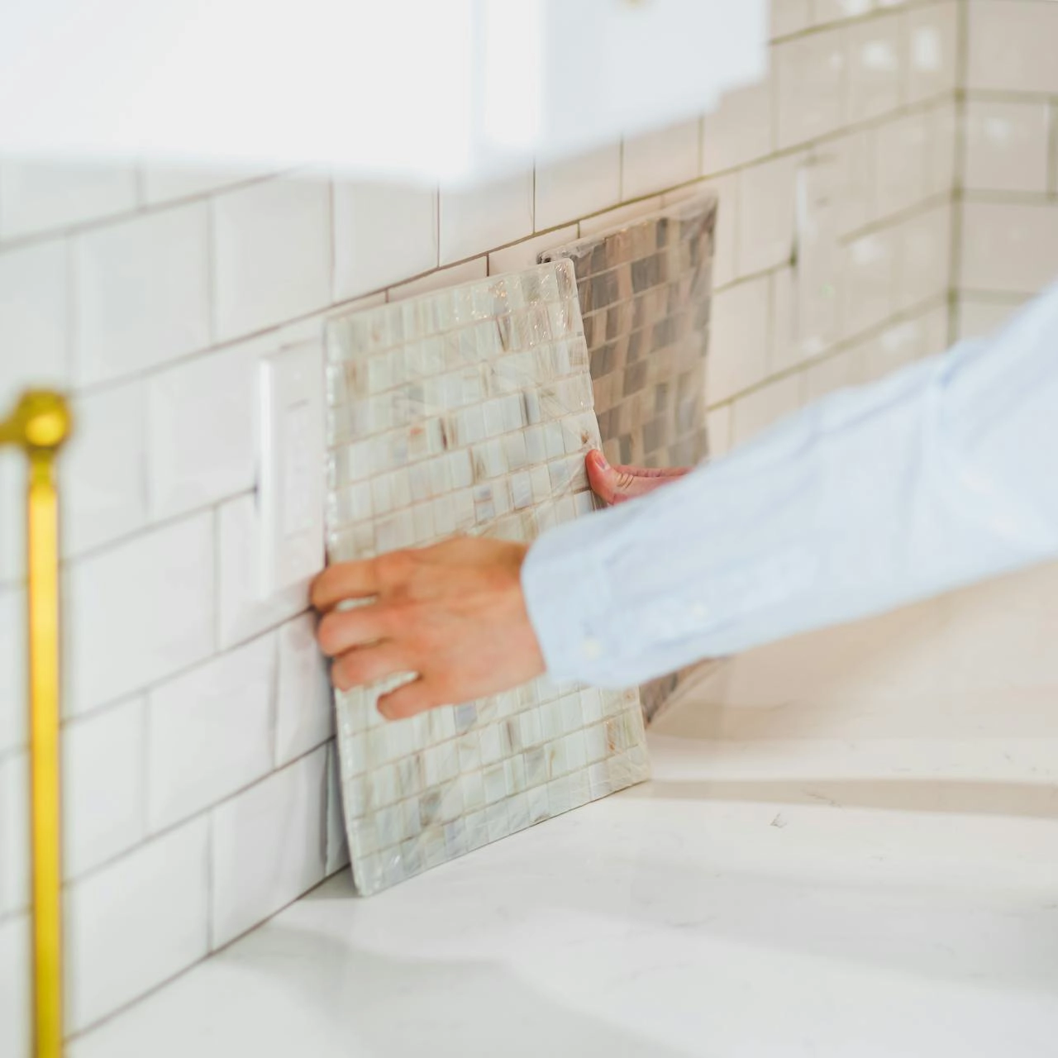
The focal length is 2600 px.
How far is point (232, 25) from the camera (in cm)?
115.4
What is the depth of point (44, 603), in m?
1.149
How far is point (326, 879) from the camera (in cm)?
142.9
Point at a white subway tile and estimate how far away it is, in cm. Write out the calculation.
Pixel: (135, 922)
Edges: (68, 1031), (207, 821)
Span in pixels = √((207 - 68)² + (1031 - 821)²) = 252 px
Physical span ≈ 12.4 cm
Distance = focal length × physical span / span in pixels = 2600 × 12.4 / 252 = 127.9 cm
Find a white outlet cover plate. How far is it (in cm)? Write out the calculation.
Pixel: (291, 467)
Edges: (284, 589), (295, 346)
Span in pixels = √((295 - 284)² + (589 - 346)²) = 243 px
Physical span ≈ 12.4 cm
Distance = focal length × physical span / span in pixels = 2600 × 12.4 / 243 = 132.7 cm
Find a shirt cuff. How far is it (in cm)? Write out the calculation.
Pixel: (570, 603)
Edges: (558, 527), (583, 681)
Span in pixels = √((583 - 558)² + (681 - 527)²) = 156 px
Physical span ≈ 7.7 cm
Distance = focal length × physical span / span in pixels = 2600 × 7.7 / 156 = 128.3 cm
